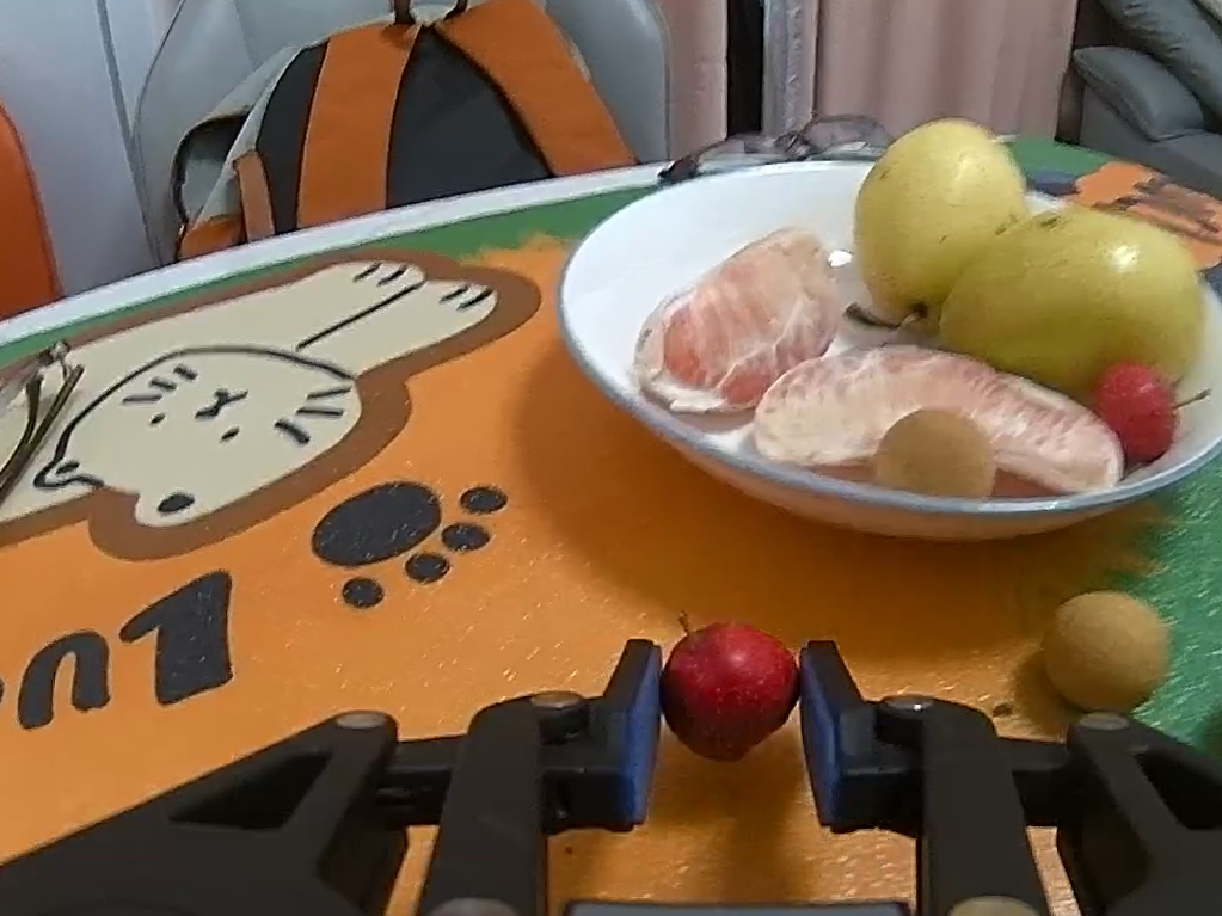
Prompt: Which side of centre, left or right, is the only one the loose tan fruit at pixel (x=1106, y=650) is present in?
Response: Right.

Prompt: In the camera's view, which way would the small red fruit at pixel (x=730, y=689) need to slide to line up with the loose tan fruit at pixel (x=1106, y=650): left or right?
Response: Right.

